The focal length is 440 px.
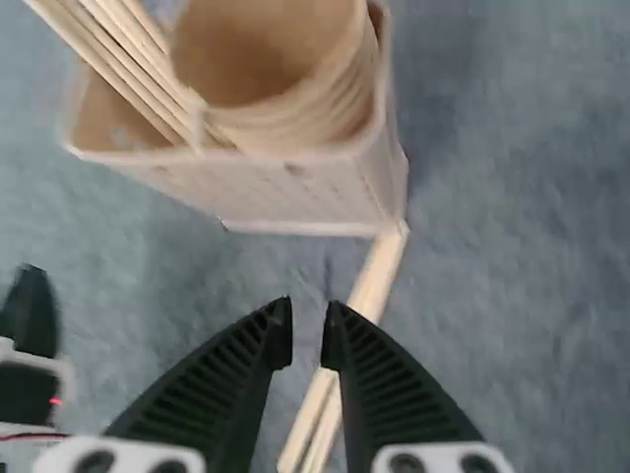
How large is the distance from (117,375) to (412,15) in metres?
0.38

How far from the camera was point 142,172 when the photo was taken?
0.761ft

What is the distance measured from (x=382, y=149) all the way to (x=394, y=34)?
18.9 centimetres

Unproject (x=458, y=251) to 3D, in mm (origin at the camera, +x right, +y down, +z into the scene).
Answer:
(94, 10, 314)

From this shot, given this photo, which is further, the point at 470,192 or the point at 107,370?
the point at 107,370

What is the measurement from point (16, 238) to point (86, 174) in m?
0.09

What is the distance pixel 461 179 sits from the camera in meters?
0.32

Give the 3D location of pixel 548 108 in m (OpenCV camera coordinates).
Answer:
(0.159, -0.091, 0.316)

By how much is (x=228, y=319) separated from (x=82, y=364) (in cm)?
13.8

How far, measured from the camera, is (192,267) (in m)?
0.36

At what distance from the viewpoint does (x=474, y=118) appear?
0.33m

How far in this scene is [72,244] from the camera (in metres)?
0.40

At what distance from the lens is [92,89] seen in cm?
21.5

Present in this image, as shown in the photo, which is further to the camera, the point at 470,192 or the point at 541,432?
the point at 470,192

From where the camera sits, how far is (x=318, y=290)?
1.092ft

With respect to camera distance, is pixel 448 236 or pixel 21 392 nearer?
pixel 21 392

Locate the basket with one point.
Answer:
[294,186]

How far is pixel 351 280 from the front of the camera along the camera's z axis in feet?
1.08
